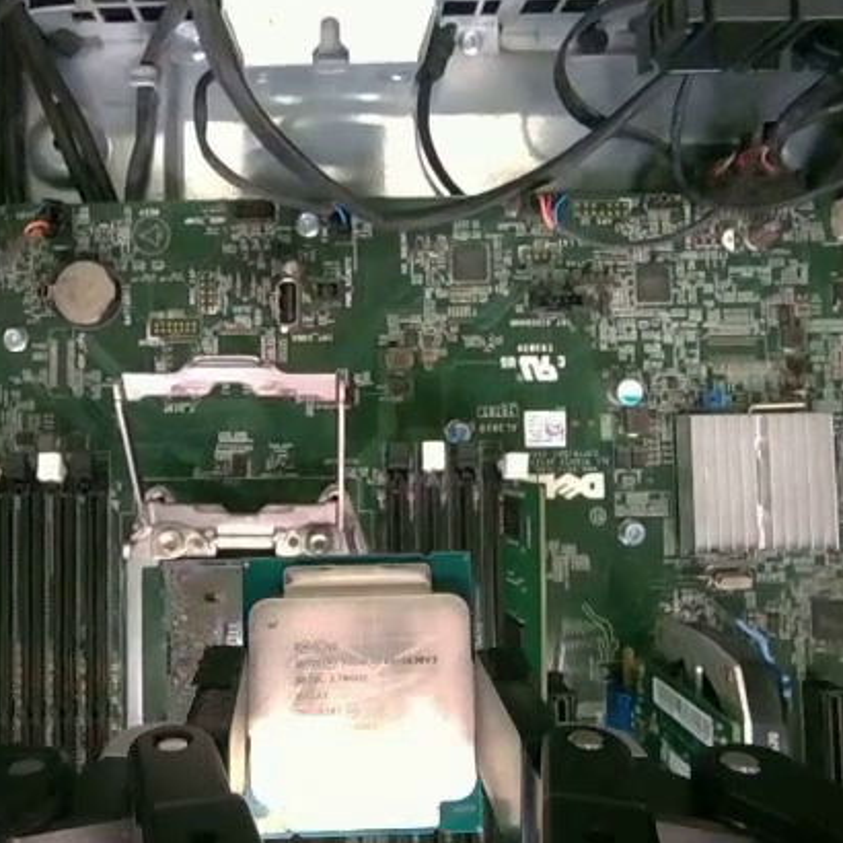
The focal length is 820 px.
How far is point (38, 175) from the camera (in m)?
0.28
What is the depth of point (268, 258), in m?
0.26
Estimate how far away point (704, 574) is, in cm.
25.2
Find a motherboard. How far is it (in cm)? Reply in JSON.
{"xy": [658, 443], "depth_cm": 25.6}
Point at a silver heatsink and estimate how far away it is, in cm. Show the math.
Location: (759, 480)
Edges: (681, 486), (835, 481)
Size in pixels = √((835 − 681)² + (486 − 481)²) = 154 px
Physical size ≈ 4.6 cm
Distance from the camera = focal length × physical size ÷ size in pixels = 820 × 4.6 ÷ 154 = 24.5 cm
